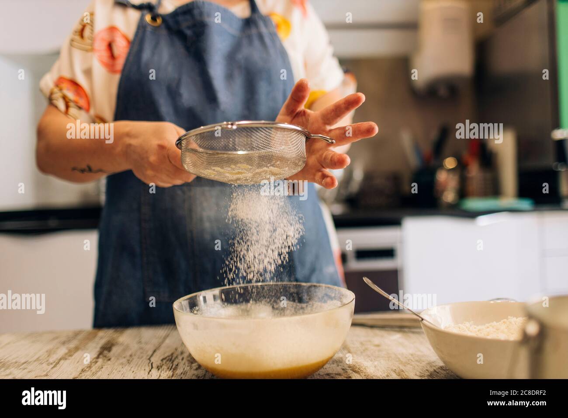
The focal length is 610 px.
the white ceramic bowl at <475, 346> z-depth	69.9 cm.
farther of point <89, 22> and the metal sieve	Point <89, 22>.
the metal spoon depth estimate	81.9 cm.
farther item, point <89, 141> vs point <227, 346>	Point <89, 141>.
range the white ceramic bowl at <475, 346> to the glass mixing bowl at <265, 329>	24.4 cm.
